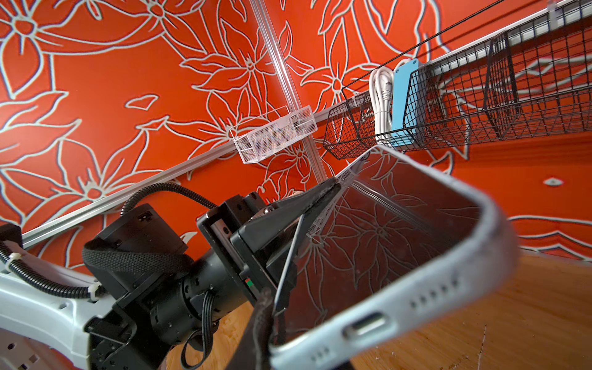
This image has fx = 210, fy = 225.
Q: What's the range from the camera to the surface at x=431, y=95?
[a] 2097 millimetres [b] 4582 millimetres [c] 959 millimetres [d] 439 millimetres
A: [d] 439 millimetres
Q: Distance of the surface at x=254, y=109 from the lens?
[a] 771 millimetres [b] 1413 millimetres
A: [a] 771 millimetres
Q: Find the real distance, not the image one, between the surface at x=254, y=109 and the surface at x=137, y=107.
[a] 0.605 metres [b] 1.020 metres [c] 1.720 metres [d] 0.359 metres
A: [d] 0.359 metres
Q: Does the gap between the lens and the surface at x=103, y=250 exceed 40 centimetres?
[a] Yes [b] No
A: [b] No
